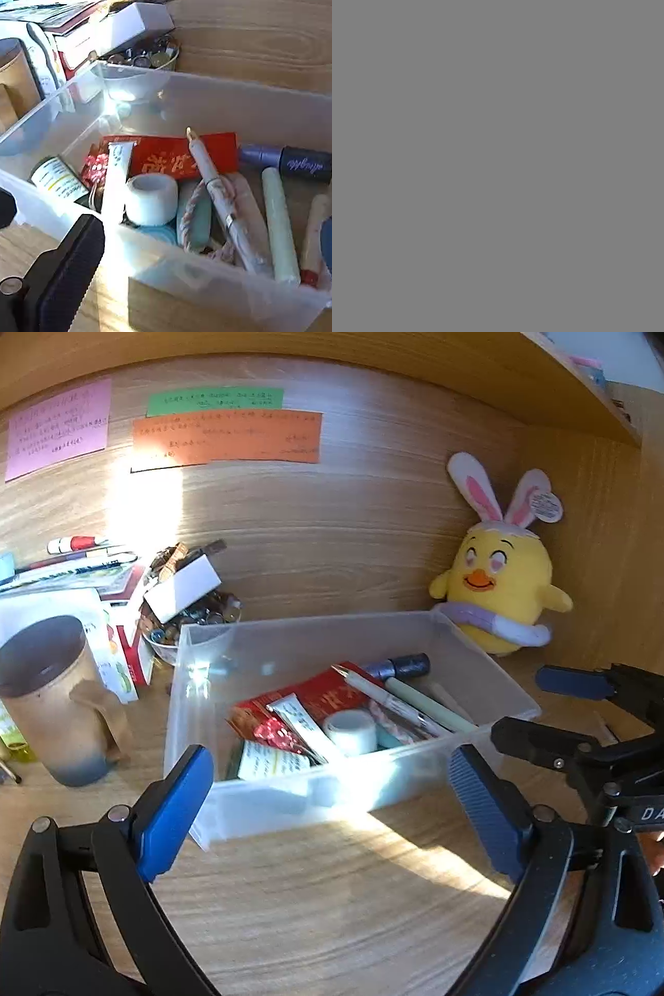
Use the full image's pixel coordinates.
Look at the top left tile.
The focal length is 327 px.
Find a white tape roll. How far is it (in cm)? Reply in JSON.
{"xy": [153, 192], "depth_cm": 22.0}
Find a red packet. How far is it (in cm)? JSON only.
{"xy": [184, 158], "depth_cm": 26.8}
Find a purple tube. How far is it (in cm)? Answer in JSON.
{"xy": [288, 163], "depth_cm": 25.8}
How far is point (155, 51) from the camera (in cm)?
35.8
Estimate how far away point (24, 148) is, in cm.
24.2
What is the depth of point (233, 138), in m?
0.278
